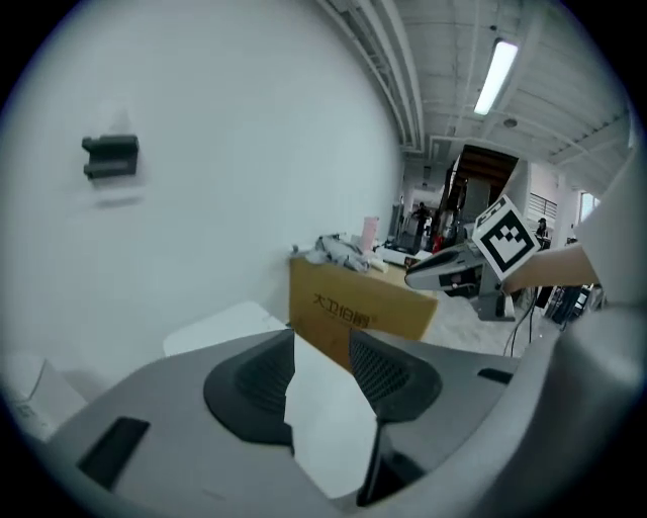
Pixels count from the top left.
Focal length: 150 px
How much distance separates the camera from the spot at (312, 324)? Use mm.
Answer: 935 mm
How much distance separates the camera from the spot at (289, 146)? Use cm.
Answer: 70.6 cm
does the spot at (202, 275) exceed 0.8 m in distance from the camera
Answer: no
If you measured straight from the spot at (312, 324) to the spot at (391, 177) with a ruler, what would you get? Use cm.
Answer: 284.8 cm
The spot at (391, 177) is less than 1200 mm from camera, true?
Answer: no
